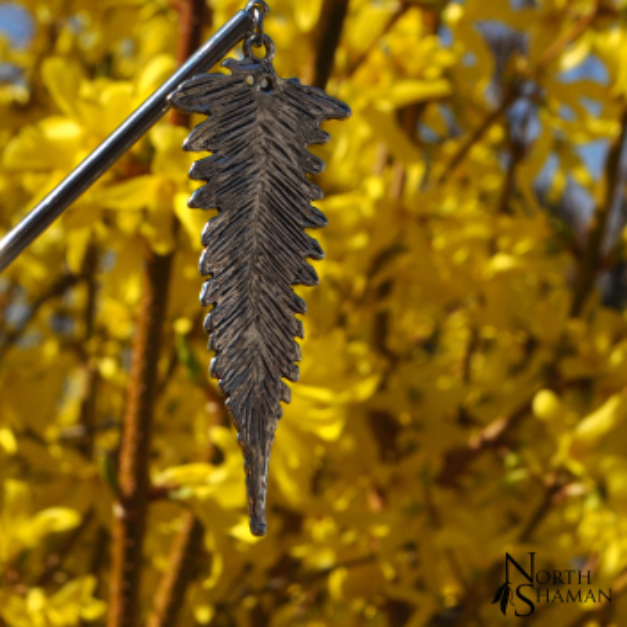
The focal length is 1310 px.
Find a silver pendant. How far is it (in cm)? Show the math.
Location: (257, 236)
Edges: (257, 535), (260, 29)
Apparent size = sqrt((260 - 257)^2 + (535 - 29)^2) = 506 px
Real size: about 5.6 cm
Distance from the camera = focal length * real size / apparent size = 1310 * 5.6 / 506 = 14.5 cm
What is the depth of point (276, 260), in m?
0.147
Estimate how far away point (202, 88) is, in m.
0.144
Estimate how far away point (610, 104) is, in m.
0.247
